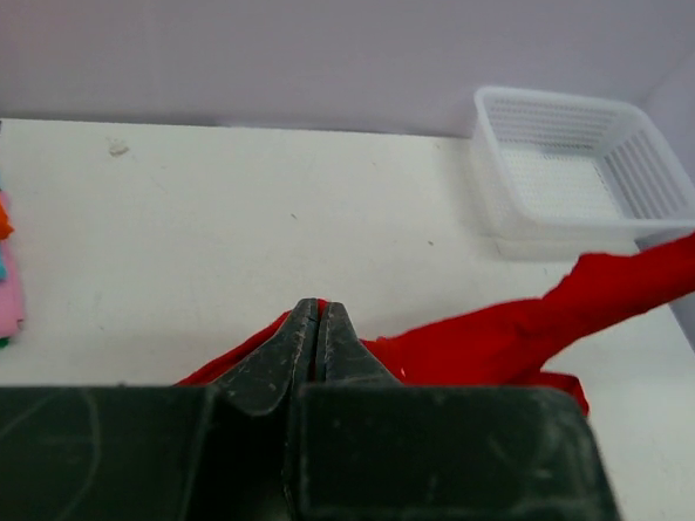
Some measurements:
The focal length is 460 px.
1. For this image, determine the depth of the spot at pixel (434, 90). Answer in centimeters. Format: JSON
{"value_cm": 73.5}
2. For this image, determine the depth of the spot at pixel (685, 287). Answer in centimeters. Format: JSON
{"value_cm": 37.1}
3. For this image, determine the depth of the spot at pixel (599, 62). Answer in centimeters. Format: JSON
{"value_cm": 73.8}
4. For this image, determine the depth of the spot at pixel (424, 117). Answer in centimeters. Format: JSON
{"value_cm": 78.5}
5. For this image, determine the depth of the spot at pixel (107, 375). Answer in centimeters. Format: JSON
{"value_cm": 49.6}
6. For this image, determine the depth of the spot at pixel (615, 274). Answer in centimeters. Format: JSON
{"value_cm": 40.2}
